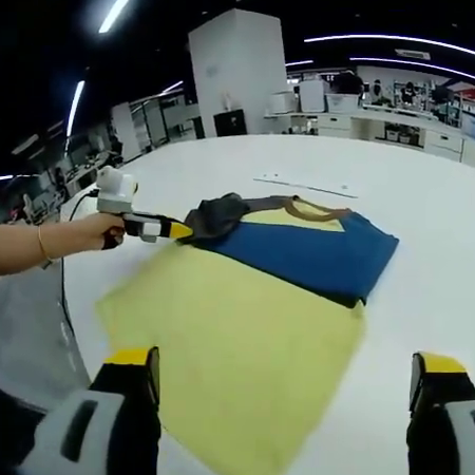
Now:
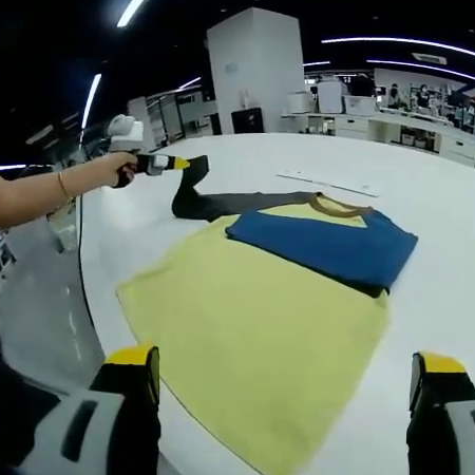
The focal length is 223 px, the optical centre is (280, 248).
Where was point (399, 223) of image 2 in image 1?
[378, 225]
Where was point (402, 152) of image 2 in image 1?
[386, 149]
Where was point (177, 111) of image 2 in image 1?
[161, 115]
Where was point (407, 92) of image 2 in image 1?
[391, 88]
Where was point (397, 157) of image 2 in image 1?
[380, 155]
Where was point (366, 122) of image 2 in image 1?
[349, 120]
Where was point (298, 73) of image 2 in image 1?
[280, 73]
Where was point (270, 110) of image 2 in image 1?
[253, 111]
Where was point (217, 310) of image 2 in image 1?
[192, 325]
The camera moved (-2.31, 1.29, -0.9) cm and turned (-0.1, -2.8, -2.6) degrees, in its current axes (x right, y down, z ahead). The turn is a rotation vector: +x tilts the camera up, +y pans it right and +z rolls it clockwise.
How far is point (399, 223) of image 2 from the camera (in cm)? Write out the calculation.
Match in image 1: (378, 225)
Lens distortion: too large to triangulate
Estimated depth ≈ 37.5 cm
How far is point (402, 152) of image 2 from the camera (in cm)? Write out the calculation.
Match in image 1: (386, 149)
Lens distortion: too large to triangulate
Estimated depth ≈ 72.8 cm
